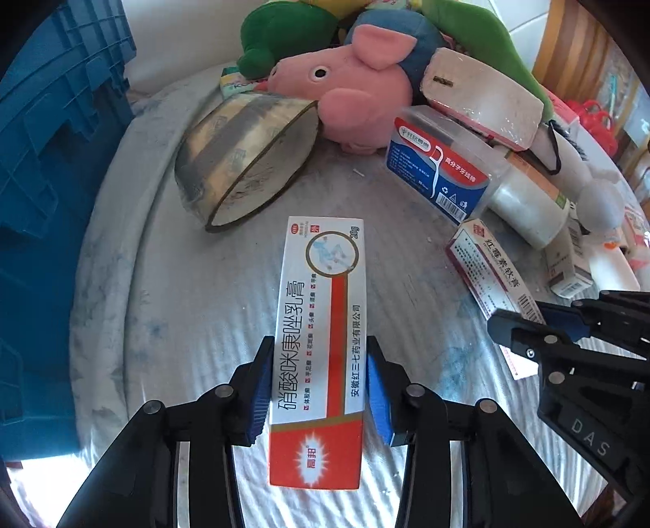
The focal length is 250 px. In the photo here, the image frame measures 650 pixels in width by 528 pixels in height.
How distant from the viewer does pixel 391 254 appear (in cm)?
19.2

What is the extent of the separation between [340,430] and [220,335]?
115 millimetres

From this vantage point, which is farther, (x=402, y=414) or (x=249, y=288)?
(x=249, y=288)

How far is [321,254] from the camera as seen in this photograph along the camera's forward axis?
12.2cm

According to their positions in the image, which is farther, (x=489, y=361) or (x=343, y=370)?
(x=489, y=361)

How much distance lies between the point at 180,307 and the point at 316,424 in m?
0.144

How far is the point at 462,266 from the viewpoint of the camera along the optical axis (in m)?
0.169

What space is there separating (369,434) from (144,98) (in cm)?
76.2

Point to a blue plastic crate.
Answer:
(53,162)

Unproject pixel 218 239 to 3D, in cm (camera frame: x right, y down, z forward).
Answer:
(-8.8, -3.3, 20.2)

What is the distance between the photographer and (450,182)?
171mm

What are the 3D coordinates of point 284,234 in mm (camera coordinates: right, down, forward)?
(-30, -36, 202)

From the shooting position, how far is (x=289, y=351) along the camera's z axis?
0.342ft

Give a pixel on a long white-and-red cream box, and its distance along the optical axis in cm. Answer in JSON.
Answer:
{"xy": [320, 325], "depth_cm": 10.9}

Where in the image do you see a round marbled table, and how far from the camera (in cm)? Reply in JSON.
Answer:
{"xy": [170, 293], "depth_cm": 18.4}

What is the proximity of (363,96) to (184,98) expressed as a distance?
1.477ft

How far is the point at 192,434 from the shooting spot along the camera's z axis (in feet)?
0.175

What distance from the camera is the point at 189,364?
0.159m

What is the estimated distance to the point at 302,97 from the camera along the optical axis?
186 mm
